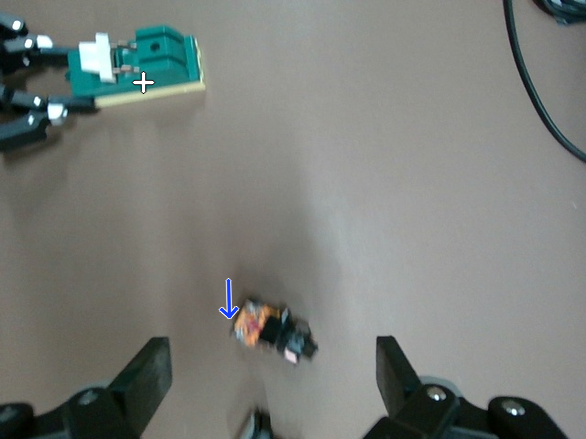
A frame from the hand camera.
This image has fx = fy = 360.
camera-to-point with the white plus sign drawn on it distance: 32.6 centimeters
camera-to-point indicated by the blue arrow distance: 34.0 centimeters
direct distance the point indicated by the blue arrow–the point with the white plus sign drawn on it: 23.4 centimeters
